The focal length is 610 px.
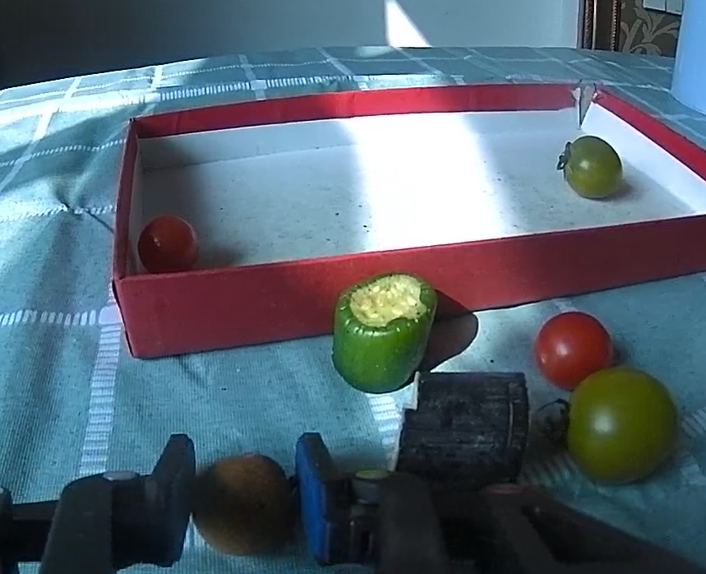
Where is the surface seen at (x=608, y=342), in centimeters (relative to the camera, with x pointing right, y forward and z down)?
(9.0, 20.0, 1.8)

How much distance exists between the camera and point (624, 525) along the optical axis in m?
0.152

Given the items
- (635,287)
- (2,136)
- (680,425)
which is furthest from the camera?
(2,136)

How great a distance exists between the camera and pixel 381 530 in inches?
3.33

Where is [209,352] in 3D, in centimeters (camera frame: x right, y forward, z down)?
(-5.1, 21.4, 2.3)

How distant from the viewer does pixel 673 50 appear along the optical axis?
102.1cm

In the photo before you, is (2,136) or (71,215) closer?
(71,215)

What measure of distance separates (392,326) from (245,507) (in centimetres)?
7.7

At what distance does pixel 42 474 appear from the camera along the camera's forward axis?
0.524 ft

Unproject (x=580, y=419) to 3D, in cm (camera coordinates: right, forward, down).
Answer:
(6.6, 16.3, 3.6)

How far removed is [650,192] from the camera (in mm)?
343

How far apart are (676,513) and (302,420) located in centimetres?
12.2

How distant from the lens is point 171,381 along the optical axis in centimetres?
20.1

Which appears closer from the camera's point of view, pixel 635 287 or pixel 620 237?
pixel 620 237

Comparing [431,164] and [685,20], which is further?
[685,20]

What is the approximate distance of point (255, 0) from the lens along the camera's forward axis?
3.627ft

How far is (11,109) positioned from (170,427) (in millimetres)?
419

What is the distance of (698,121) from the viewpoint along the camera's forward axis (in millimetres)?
508

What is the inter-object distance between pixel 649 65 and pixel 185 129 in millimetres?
661

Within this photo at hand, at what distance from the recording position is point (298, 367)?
21.1 centimetres

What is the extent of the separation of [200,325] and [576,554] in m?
0.153

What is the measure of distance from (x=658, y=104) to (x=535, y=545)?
576 millimetres

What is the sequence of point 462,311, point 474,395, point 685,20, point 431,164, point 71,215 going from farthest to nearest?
point 685,20 > point 431,164 > point 71,215 > point 462,311 > point 474,395
